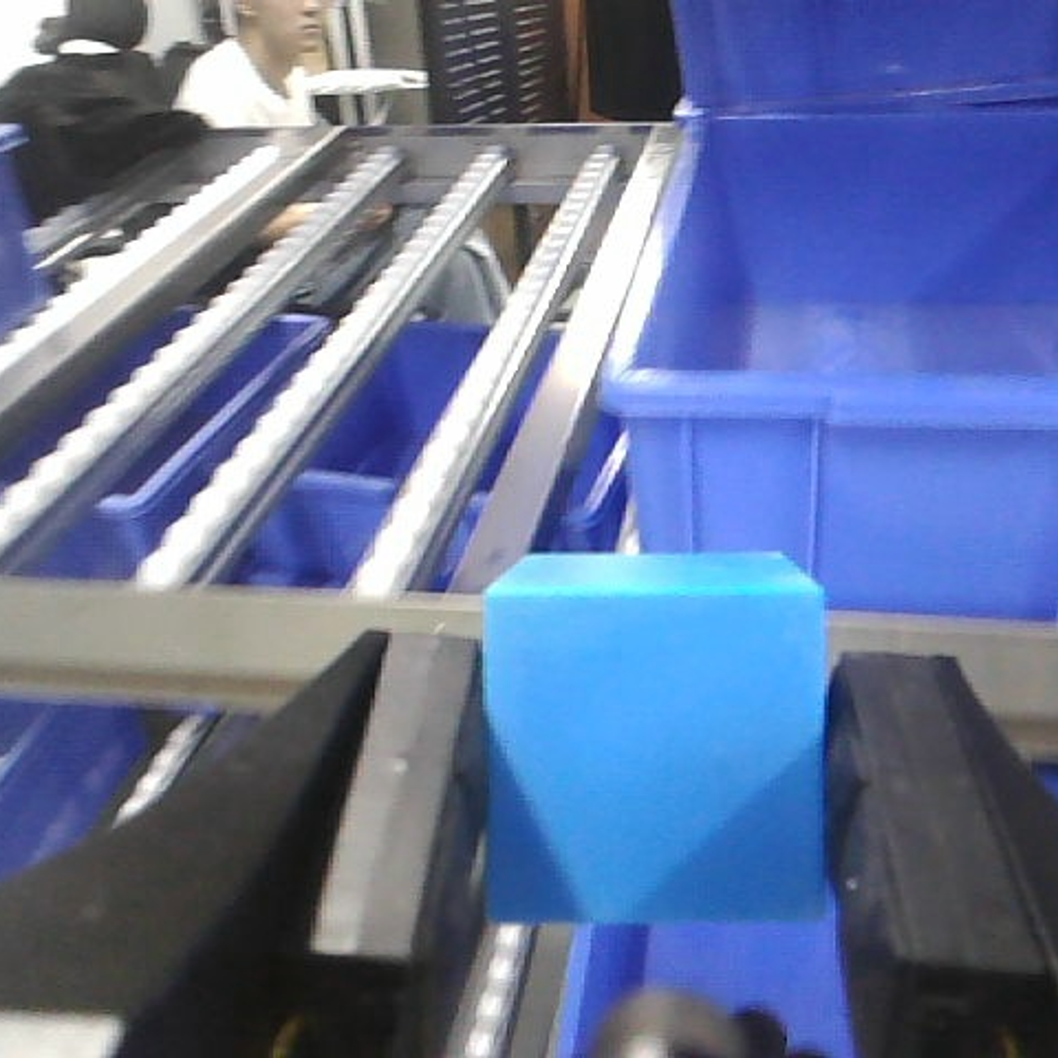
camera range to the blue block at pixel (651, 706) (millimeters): 109
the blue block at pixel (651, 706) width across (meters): 0.033
